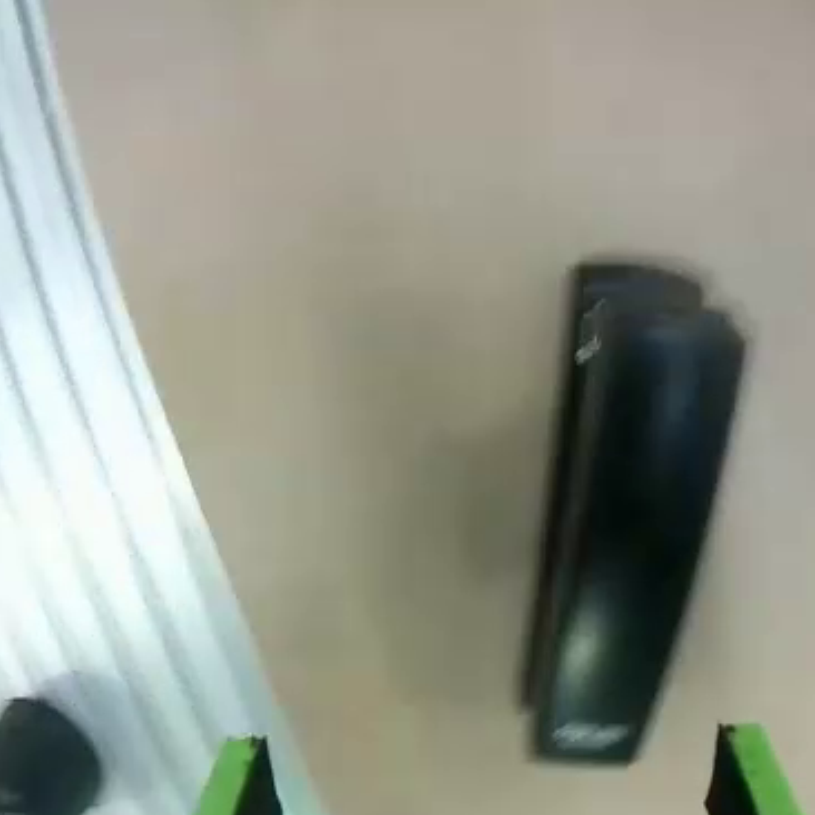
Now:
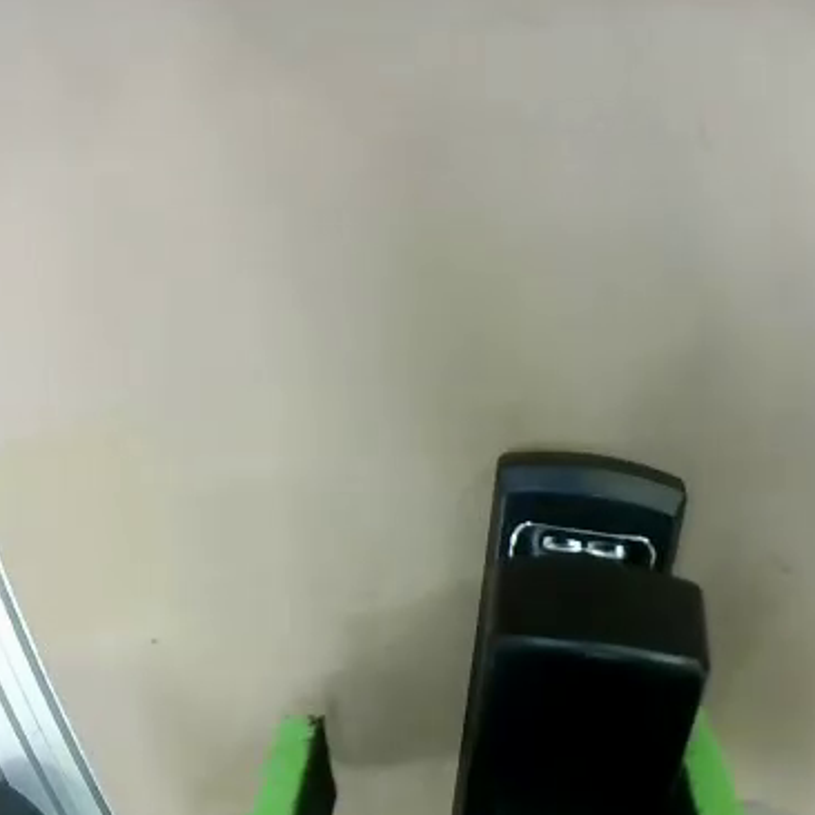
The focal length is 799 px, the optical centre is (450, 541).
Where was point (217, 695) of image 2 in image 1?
[341, 497]
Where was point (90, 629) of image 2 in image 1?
[230, 450]
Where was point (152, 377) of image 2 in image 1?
[301, 236]
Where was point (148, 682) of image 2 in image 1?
[280, 492]
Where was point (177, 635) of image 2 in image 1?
[310, 446]
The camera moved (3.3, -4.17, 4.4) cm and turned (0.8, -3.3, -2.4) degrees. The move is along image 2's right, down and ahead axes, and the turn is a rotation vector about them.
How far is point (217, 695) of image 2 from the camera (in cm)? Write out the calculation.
Match in image 1: (341, 497)
Lens distortion: too large to triangulate
Estimated depth ≈ 16.0 cm
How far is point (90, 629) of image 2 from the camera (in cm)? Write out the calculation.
Match in image 1: (230, 450)
Lens distortion: too large to triangulate
Estimated depth ≈ 15.9 cm
